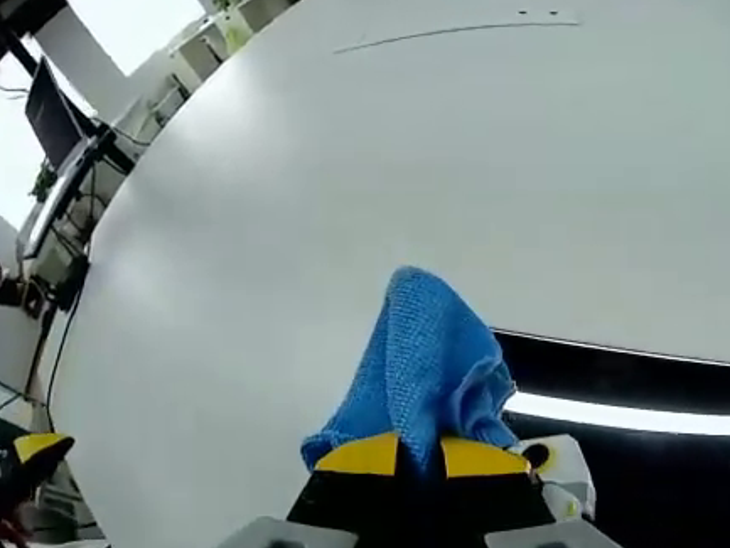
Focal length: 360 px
What's the z-distance of the cloth at (424, 365) from the camera? Reply in plain English.
Roughly 4.3 inches from the viewpoint.

From this vantage point, how far off is pixel (275, 365)? Reply in plain English.
7.5 inches.

Q: distance between pixel (567, 435) and the cloth at (424, 365)? Reply in plain English.
roughly 2.5 inches

Given pixel (558, 221) and pixel (258, 333), return the one closer to the camera. Reply in plain English.
I'd say pixel (558, 221).

How far does the camera sit from pixel (361, 440)? Reply in plain English.
Approximately 3.9 inches.

Find the depth of pixel (567, 435). Reply in plain English.
Roughly 4.1 inches from the viewpoint.

How far away does pixel (198, 157) sit from the point where this was shot? Reply in plain English.
15.9 inches or so.

Work out how far pixel (456, 280) is from the camera's viewpoint. Reply in plain English.
I'd estimate 6.6 inches.

